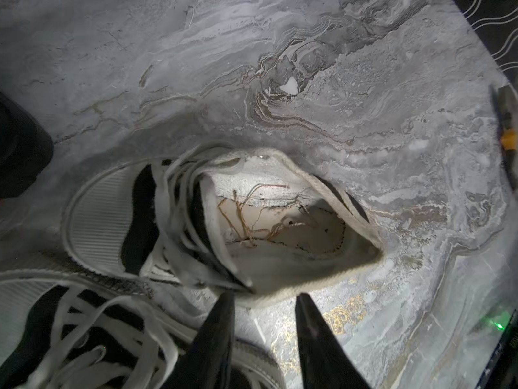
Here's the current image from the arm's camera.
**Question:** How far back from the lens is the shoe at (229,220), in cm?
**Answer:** 20.9

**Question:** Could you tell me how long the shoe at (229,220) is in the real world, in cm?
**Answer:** 21.7

